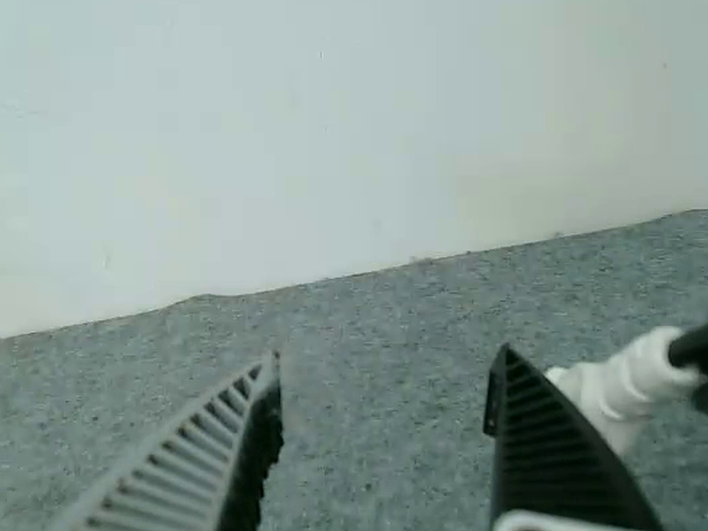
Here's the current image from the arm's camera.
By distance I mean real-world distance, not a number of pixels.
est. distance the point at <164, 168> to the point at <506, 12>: 10 in
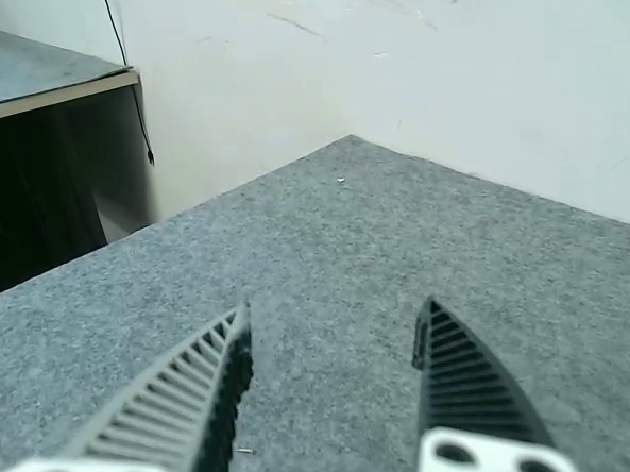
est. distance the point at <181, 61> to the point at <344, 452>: 28 in
